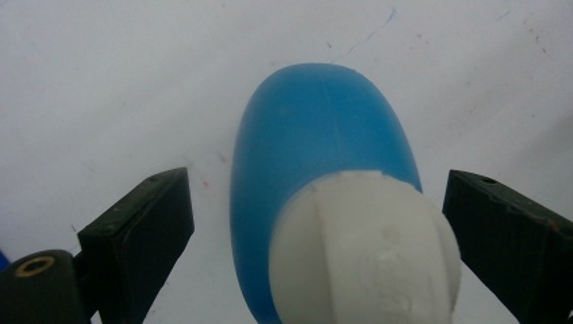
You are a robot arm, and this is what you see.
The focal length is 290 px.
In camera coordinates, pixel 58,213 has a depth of 22.5 cm.
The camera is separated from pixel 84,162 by 22.6 cm.
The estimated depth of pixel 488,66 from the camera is 24.7 cm.
